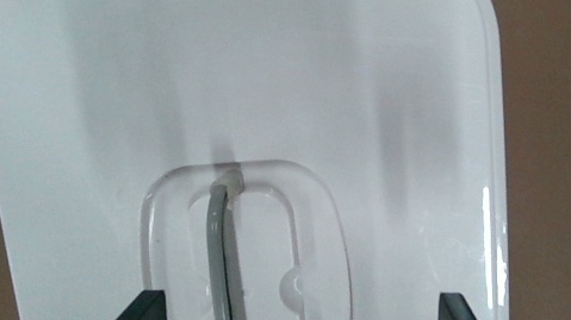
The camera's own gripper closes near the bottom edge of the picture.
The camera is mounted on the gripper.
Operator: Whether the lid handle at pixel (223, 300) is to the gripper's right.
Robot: no
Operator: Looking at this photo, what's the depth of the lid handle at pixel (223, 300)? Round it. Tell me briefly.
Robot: It's about 20 centimetres away.
